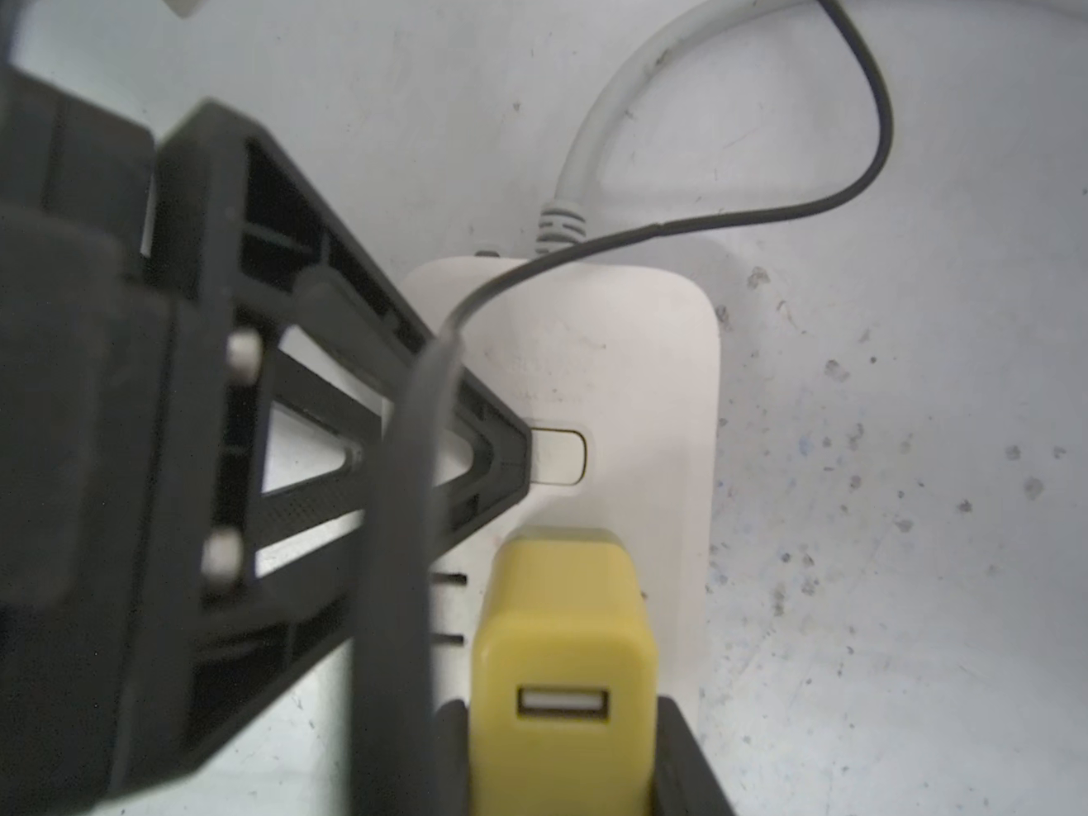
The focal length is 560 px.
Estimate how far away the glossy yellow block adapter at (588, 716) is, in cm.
7.3
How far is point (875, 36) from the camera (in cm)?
14.6
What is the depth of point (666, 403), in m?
0.118
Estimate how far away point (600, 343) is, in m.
0.119
